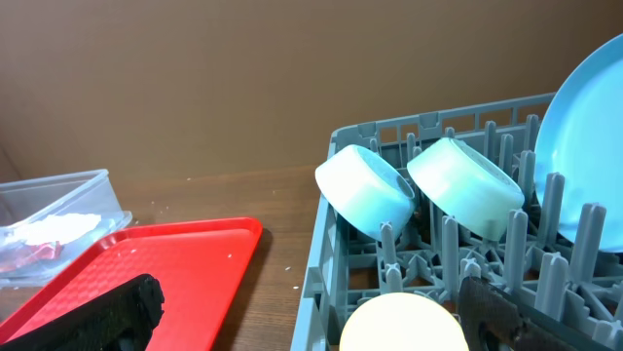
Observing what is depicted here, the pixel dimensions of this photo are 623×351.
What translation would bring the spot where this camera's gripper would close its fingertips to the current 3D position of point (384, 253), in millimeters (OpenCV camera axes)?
(69, 36, 190)

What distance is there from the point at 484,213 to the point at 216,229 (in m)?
0.377

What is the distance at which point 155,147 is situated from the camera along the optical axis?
72.4cm

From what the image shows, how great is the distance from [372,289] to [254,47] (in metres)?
0.460

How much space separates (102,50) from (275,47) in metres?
0.372

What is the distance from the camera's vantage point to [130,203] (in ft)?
2.232

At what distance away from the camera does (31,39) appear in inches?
26.15

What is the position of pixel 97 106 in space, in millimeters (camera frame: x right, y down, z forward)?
(-476, -154, 707)

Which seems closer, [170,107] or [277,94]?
[277,94]

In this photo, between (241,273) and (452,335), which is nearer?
(452,335)

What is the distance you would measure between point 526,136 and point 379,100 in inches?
9.33

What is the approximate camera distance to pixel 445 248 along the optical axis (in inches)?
10.89

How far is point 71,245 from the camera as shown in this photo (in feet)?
1.651

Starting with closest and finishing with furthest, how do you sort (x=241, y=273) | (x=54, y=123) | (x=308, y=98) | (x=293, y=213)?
(x=241, y=273) → (x=293, y=213) → (x=308, y=98) → (x=54, y=123)

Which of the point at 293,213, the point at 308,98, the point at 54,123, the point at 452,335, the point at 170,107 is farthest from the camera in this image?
the point at 54,123

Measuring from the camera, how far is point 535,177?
349 mm

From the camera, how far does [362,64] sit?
1.803 feet

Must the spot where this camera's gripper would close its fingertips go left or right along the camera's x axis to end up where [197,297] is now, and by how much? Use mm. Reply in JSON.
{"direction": "left", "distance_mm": 131}

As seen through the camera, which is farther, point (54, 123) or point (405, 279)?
point (54, 123)

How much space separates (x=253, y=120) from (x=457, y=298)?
1.593 feet

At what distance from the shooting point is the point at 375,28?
1.706 feet

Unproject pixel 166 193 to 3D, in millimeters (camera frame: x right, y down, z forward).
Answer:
(-309, 41, 688)

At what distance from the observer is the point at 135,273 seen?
0.443 meters

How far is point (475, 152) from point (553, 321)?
0.974 feet

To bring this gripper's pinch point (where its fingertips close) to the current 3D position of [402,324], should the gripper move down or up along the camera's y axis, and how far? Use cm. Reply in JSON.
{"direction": "down", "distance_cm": 3.5}

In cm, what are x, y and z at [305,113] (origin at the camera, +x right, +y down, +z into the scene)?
(-0.6, -11.8, 61.2)

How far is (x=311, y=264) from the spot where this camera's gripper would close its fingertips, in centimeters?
14.3
